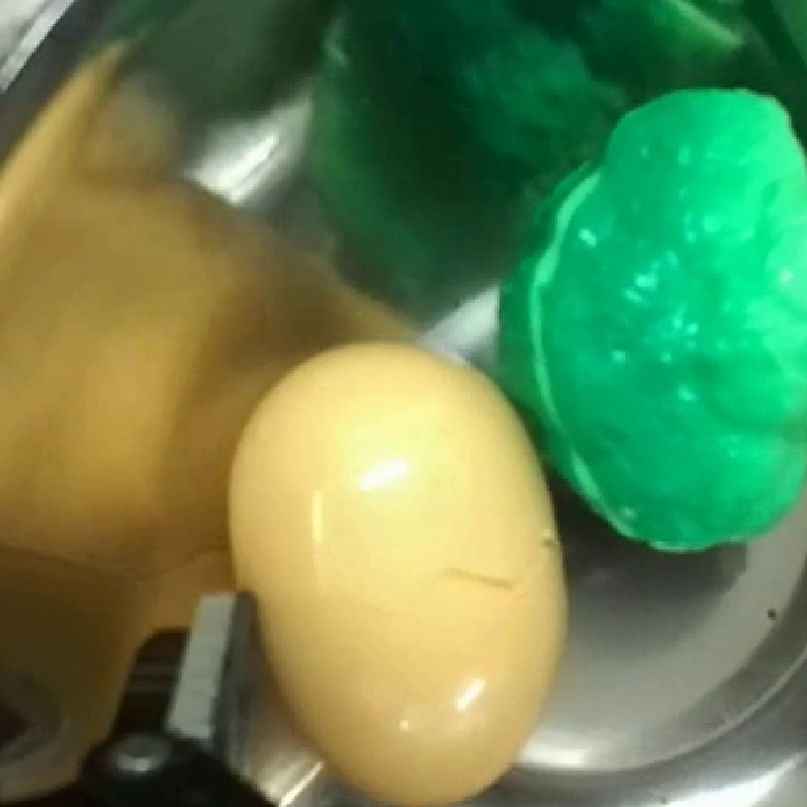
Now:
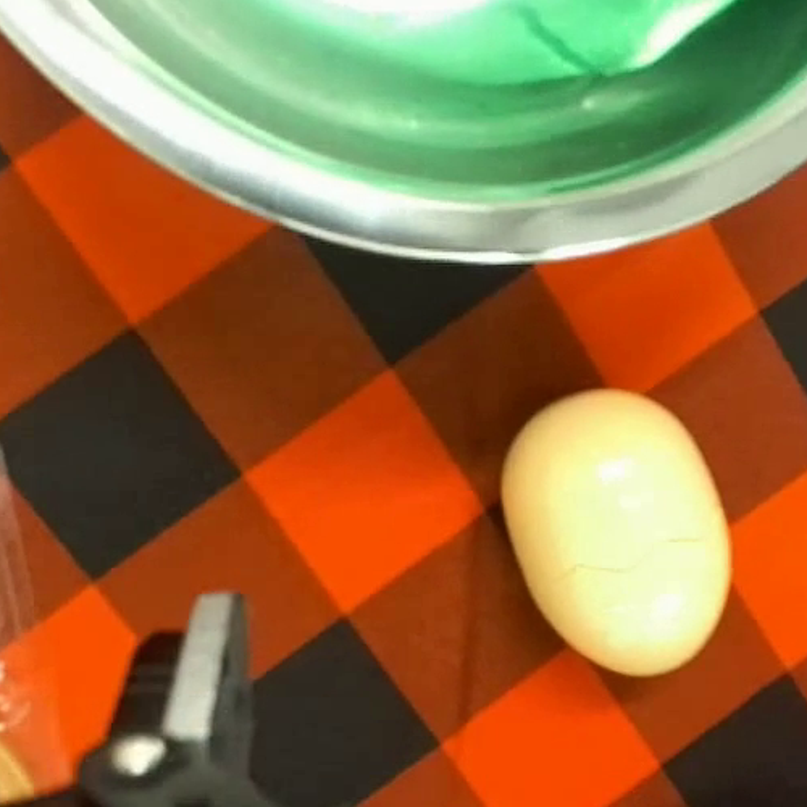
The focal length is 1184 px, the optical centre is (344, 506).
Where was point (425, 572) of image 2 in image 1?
out of view
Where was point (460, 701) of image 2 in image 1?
out of view
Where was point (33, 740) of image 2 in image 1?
out of view
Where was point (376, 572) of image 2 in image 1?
out of view
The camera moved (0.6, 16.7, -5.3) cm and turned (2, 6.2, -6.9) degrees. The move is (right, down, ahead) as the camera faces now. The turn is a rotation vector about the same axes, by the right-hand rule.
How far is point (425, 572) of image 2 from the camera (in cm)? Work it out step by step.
Same point in image 1: out of view, so can't triangulate
Estimated depth ≈ 27.3 cm
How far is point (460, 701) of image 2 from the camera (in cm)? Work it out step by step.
Same point in image 1: out of view, so can't triangulate
Estimated depth ≈ 27.9 cm
